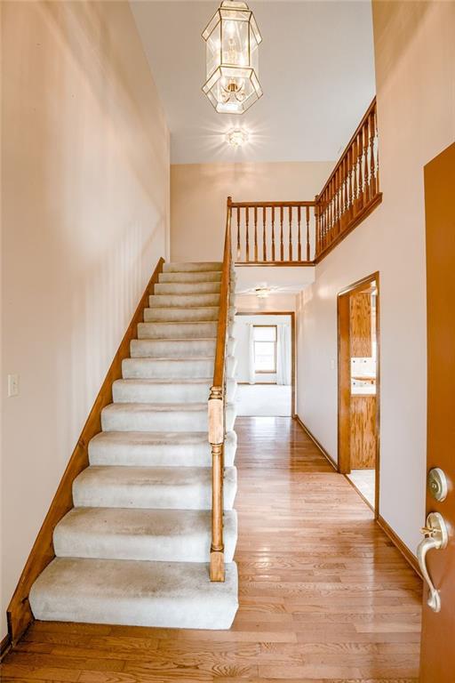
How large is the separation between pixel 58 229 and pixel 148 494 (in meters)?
1.80

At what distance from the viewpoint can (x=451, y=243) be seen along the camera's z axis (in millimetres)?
909

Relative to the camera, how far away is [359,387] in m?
4.48

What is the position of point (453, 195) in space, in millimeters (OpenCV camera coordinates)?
(564, -364, 893)

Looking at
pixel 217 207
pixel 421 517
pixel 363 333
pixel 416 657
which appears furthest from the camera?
pixel 217 207

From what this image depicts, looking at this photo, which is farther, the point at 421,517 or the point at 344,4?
the point at 344,4

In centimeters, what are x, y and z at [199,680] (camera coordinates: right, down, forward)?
(-12, 149, 157)

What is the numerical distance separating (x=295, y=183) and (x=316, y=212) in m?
1.81

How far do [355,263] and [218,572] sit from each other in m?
2.87

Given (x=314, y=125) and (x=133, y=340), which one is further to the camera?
(x=314, y=125)

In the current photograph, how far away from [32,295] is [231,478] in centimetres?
168

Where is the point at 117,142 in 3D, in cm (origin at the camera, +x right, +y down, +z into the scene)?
(-102, -185, 335)

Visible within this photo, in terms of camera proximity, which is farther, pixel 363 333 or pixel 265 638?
pixel 363 333

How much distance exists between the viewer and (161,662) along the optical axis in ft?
5.45

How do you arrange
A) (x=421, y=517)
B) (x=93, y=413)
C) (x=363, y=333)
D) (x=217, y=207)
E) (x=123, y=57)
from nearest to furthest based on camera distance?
(x=421, y=517) → (x=93, y=413) → (x=123, y=57) → (x=363, y=333) → (x=217, y=207)

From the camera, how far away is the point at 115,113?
3309 mm

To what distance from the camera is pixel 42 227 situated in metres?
2.06

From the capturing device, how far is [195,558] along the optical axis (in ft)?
6.85

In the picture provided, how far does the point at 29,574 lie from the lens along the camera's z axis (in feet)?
6.18

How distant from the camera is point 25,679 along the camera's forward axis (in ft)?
5.20

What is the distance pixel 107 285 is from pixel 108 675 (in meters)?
2.53

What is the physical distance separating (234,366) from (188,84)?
3.98m

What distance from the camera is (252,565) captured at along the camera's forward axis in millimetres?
2400
